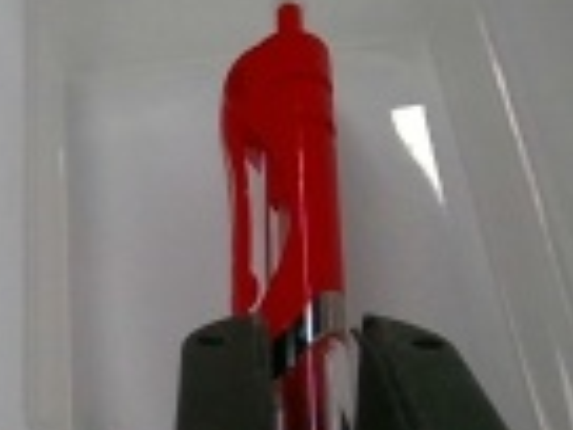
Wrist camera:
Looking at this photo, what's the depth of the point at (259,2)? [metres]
0.179 m

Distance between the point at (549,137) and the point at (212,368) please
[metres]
0.093 m

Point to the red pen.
(284,200)

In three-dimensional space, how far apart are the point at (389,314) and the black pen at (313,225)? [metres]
not in this picture

